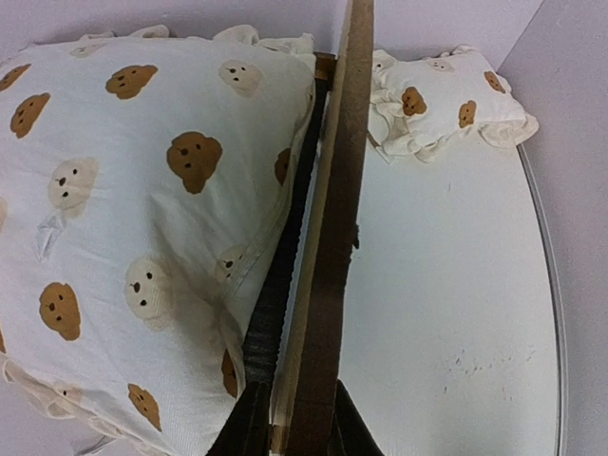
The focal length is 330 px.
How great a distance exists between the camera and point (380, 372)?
310 mm

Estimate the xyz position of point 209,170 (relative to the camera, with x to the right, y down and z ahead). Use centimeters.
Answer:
(-5.6, -3.7, 20.3)

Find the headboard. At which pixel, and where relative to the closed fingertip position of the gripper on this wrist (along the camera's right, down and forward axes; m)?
(342, 190), offset (0.011, -0.061, -0.022)

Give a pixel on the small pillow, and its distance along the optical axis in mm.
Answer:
(442, 95), 359 mm

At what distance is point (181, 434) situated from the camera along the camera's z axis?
0.17 m

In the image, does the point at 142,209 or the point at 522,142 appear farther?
the point at 522,142

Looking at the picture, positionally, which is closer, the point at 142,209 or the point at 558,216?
the point at 142,209

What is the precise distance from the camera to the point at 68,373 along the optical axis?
18.0 cm

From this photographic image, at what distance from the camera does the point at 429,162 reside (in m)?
0.39

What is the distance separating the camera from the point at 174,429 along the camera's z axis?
17.1 cm

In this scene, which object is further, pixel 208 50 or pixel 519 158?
pixel 519 158

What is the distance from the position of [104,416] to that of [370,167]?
1.221 feet

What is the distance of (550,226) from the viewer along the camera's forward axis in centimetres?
36.6

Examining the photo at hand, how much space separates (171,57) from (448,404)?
1.400ft

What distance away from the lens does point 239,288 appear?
227 mm

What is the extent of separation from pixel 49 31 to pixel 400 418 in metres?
0.69

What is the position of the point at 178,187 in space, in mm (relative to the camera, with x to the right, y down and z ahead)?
(-71, -25, 186)

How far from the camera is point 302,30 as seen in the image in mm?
408

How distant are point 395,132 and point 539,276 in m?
0.27
